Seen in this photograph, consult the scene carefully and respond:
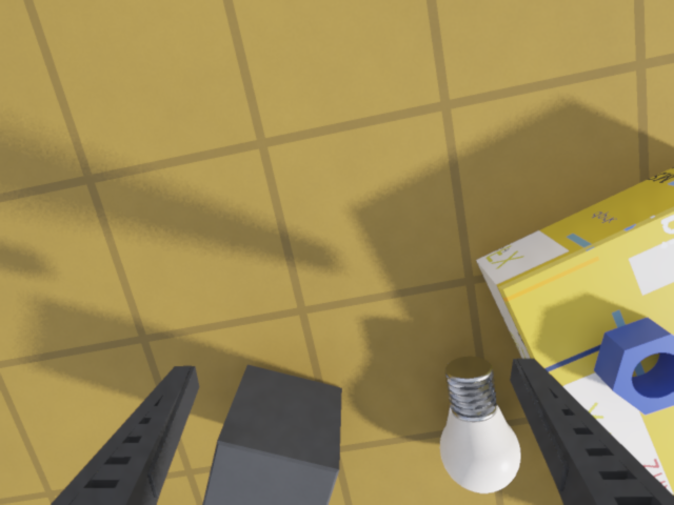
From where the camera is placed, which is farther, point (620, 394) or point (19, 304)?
point (19, 304)

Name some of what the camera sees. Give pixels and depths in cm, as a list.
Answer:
- block (277, 443): 12.9 cm
- box (593, 298): 12.6 cm
- nut (628, 354): 11.9 cm
- bulb (477, 429): 14.3 cm

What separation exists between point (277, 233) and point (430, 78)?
6.1 centimetres

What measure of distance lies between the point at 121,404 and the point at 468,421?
0.369ft

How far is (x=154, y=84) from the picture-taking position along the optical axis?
138 millimetres

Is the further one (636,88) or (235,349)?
(235,349)

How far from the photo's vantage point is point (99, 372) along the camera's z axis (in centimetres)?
16.4

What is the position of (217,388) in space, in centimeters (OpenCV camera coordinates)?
(-3.9, 4.5, 16.4)

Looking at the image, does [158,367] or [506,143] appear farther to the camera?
[158,367]

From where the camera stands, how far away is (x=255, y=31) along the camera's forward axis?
0.133 m

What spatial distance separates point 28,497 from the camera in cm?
17.9

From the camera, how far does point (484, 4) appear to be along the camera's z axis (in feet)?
0.425

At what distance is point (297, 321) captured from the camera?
0.514 feet

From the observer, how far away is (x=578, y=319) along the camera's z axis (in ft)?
0.418

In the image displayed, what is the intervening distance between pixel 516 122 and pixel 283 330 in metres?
0.092

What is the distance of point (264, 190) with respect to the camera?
0.476 ft

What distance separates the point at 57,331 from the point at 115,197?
5.0 centimetres

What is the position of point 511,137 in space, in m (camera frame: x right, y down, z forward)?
(0.049, -0.032, 0.139)
